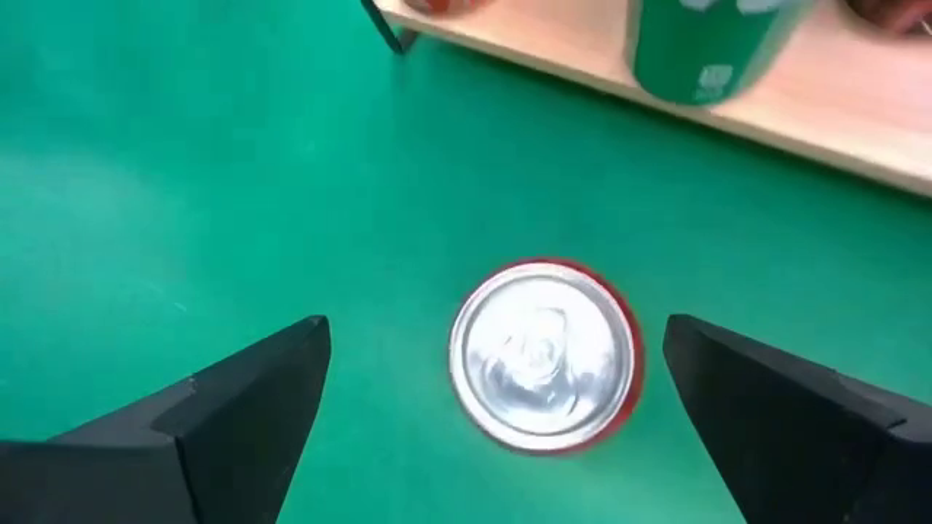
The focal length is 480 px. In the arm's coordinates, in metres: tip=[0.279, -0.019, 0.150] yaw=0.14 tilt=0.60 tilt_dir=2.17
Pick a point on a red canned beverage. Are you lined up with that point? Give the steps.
Red canned beverage: at (545, 355)
Spot straight below the gripper: (531, 342)
Gap right in the picture ≈ 0.004 m
Gap up in the picture ≈ -0.004 m
Picture right, in the arm's axes = (cos(yaw), sin(yaw)) = (cos(0.14), sin(0.14)) = (0.990, 0.140)
Picture up, in the arm's axes = (-sin(yaw), cos(yaw)) = (-0.140, 0.990)
Move = gap right × picture right + gap up × picture up = 0.004 × (0.990, 0.140) + (-0.004) × (-0.140, 0.990) = (0.005, -0.003) m
Goal = tip + move = (0.279, -0.019) + (0.005, -0.003) = (0.284, -0.022) m
Length of the move = √(0.005² + (-0.003)²) = 0.006 m
Lined up (within 0.02 m)? 0.006 < 0.02, so yes
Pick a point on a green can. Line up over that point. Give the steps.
Green can: at (712, 51)
Spot straight below the gripper: (531, 342)
Gap right in the picture ≈ 0.065 m
Gap up in the picture ≈ 0.108 m
Picture right, in the arm's axes = (cos(yaw), sin(yaw)) = (cos(0.14), sin(0.14)) = (0.990, 0.140)
Picture up, in the arm's axes = (-sin(yaw), cos(yaw)) = (-0.140, 0.990)
Move = gap right × picture right + gap up × picture up = 0.065 × (0.990, 0.140) + 0.108 × (-0.140, 0.990) = (0.049, 0.116) m
Goal = tip + move = (0.279, -0.019) + (0.049, 0.116) = (0.328, 0.097) m
Length of the move = √(0.049² + 0.116²) = 0.126 m
Lined up already (within 0.02 m)? 0.126 ≥ 0.02, so no
